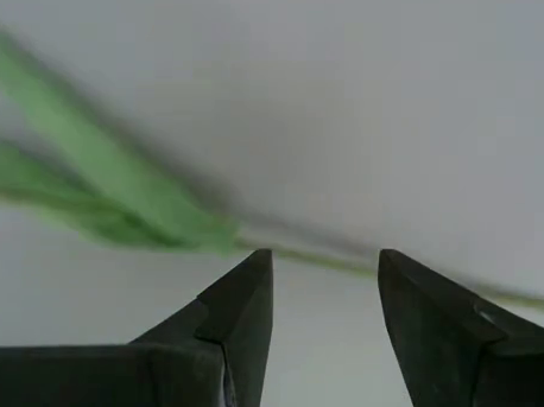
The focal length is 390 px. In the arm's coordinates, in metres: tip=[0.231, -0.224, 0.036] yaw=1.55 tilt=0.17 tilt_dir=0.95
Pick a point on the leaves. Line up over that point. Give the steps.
Leaves: pixel (111, 179)
Where the gripper would land: (302, 205)
Offset right in the image ≈ -0.064 m
Offset up in the image ≈ 0.018 m
Image right, in the arm's axes = (cos(yaw), sin(yaw)) = (cos(1.55), sin(1.55)) = (0.021, 1.000)
Image up, in the arm's axes = (-sin(yaw), cos(yaw)) = (-1.000, 0.021)
Move = offset right × image right + offset up × image up = -0.064 × (0.021, 1.000) + 0.018 × (-1.000, 0.021) = (-0.019, -0.064) m
Target = tip + move = (0.231, -0.224) + (-0.019, -0.064) = (0.212, -0.288) m
Distance to move = √((-0.019)² + (-0.064)²) = 0.067 m
Lined up to begin with (within 0.02 m)? 0.067 ≥ 0.02, so no
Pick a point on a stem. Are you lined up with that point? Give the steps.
Stem: pixel (316, 260)
Where the gripper would land: (302, 205)
Offset right in the image ≈ 0.006 m
Offset up in the image ≈ -0.025 m
Image right, in the arm's axes = (cos(yaw), sin(yaw)) = (cos(1.55), sin(1.55)) = (0.021, 1.000)
Image up, in the arm's axes = (-sin(yaw), cos(yaw)) = (-1.000, 0.021)
Move = offset right × image right + offset up × image up = 0.006 × (0.021, 1.000) + (-0.025) × (-1.000, 0.021) = (0.025, 0.005) m
Target = tip + move = (0.231, -0.224) + (0.025, 0.005) = (0.256, -0.219) m
Distance to move = √(0.025² + 0.005²) = 0.025 m
Lined up (within 0.02 m)? 0.025 ≥ 0.02, so no
